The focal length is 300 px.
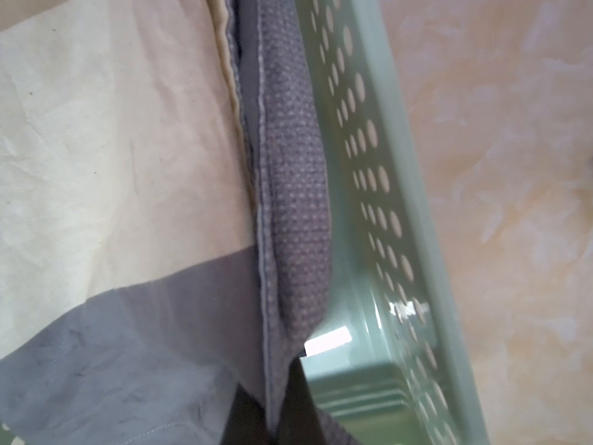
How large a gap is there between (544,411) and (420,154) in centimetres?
15.0

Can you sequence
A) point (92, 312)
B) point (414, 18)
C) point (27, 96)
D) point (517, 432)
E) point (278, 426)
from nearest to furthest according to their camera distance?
point (278, 426)
point (27, 96)
point (92, 312)
point (414, 18)
point (517, 432)

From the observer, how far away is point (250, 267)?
0.077m

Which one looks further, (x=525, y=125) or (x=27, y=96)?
(x=525, y=125)

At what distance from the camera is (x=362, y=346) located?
0.591ft

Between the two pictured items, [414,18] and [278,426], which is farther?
[414,18]

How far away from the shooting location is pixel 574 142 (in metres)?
0.169

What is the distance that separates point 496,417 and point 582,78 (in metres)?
0.176

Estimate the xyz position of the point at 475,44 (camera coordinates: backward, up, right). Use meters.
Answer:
(-0.163, 0.088, 0.093)

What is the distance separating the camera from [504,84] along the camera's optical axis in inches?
6.52

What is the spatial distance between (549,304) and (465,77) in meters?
0.123

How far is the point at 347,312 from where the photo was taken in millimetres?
178

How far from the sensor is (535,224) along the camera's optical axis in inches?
6.82

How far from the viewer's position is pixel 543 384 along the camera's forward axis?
0.597 feet

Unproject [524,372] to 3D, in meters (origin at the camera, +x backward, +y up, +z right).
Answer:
(-0.181, -0.077, 0.124)

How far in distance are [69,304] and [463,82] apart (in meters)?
0.227

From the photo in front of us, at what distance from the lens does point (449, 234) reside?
174mm

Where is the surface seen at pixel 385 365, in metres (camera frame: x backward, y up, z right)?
(-0.181, -0.077, 0.050)

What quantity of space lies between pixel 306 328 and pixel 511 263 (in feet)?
0.495

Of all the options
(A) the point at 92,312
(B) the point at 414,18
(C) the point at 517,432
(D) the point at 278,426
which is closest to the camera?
(D) the point at 278,426

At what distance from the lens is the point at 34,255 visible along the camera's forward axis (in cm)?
12.5

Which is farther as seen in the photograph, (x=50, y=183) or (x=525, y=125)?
(x=525, y=125)

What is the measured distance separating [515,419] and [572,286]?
2.98 inches
